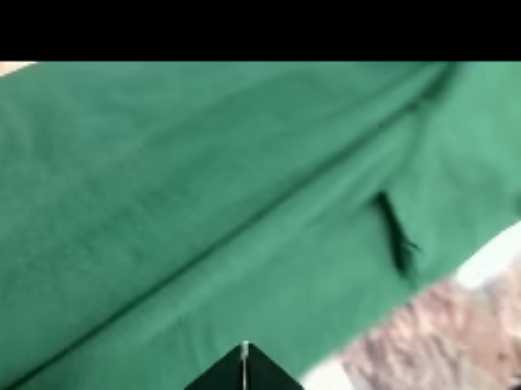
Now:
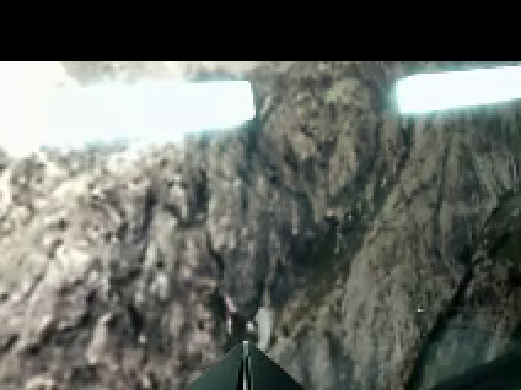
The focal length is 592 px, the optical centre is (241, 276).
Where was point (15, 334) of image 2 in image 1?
out of view
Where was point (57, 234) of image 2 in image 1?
out of view
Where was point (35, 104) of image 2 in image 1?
out of view
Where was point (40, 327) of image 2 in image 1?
out of view
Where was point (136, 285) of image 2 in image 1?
out of view
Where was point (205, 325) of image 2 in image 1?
out of view
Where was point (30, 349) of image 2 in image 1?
out of view
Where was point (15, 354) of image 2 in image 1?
out of view
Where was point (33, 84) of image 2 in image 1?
out of view
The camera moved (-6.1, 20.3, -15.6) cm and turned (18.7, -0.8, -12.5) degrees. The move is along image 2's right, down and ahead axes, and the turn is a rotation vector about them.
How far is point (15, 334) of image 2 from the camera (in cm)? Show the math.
Same point in image 1: out of view, so can't triangulate
Depth by eye ≈ 36.9 cm
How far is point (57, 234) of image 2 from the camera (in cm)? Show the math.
Same point in image 1: out of view, so can't triangulate
Depth by eye ≈ 37.9 cm
